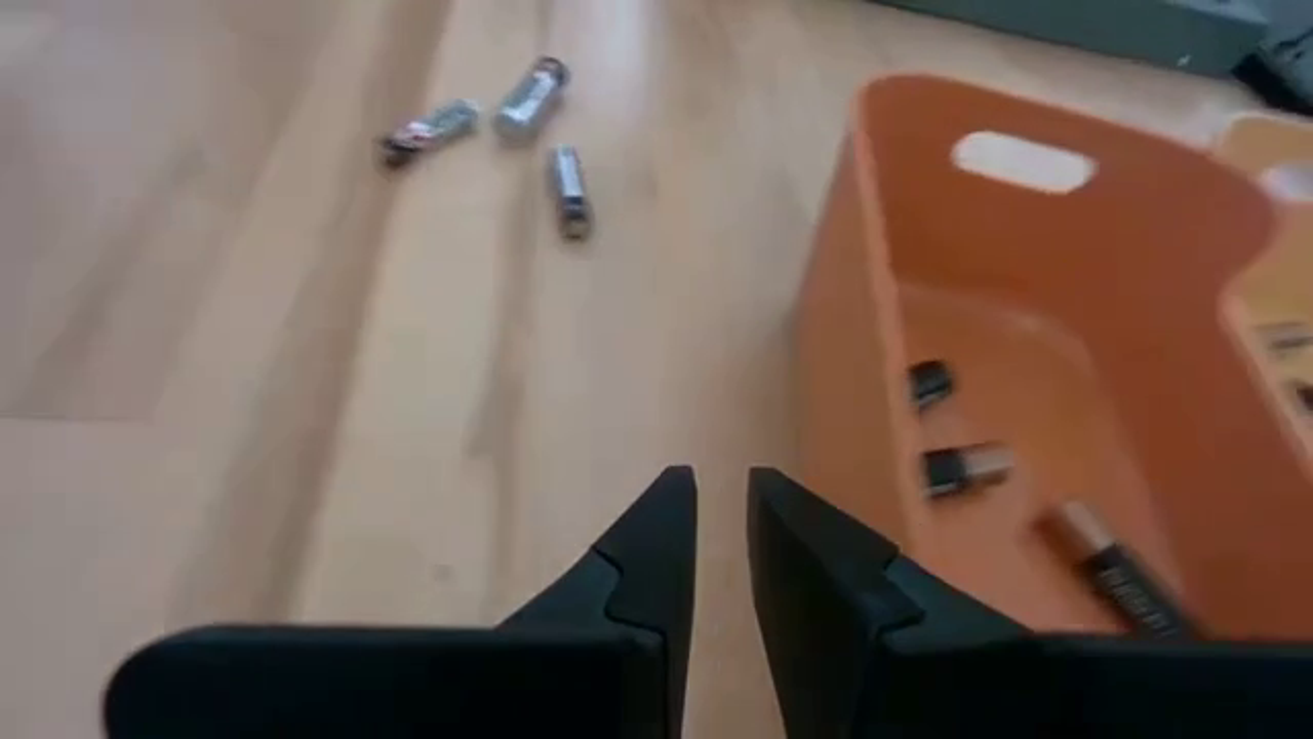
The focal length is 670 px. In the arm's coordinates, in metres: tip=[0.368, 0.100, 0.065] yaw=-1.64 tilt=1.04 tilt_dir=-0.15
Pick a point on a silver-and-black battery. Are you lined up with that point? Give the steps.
Silver-and-black battery: at (530, 103)
Spot straight below the gripper: (660, 627)
Offset right in the picture ≈ -0.058 m
Offset up in the picture ≈ 0.206 m
Picture right, in the arm's axes = (cos(yaw), sin(yaw)) = (cos(-1.64), sin(-1.64)) = (-0.069, -0.998)
Picture up, in the arm's axes = (-sin(yaw), cos(yaw)) = (0.998, -0.069)
Move = offset right × picture right + offset up × picture up = -0.058 × (-0.069, -0.998) + 0.206 × (0.998, -0.069) = (0.210, 0.044) m
New position = tip + move = (0.368, 0.100) + (0.210, 0.044) = (0.578, 0.144) m
Distance to move = √(0.210² + 0.044²) = 0.215 m
Lined up (within 0.02 m)? 0.215 ≥ 0.02, so no
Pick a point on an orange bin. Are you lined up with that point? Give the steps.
Orange bin: at (1047, 288)
Spot straight below the gripper: (660, 627)
Offset right in the picture ≈ 0.143 m
Offset up in the picture ≈ 0.126 m
Picture right, in the arm's axes = (cos(yaw), sin(yaw)) = (cos(-1.64), sin(-1.64)) = (-0.069, -0.998)
Picture up, in the arm's axes = (-sin(yaw), cos(yaw)) = (0.998, -0.069)
Move = offset right × picture right + offset up × picture up = 0.143 × (-0.069, -0.998) + 0.126 × (0.998, -0.069) = (0.116, -0.151) m
New position = tip + move = (0.368, 0.100) + (0.116, -0.151) = (0.484, -0.051) m
Distance to move = √(0.116² + (-0.151)²) = 0.190 m
Lined up (within 0.02 m)? 0.190 ≥ 0.02, so no
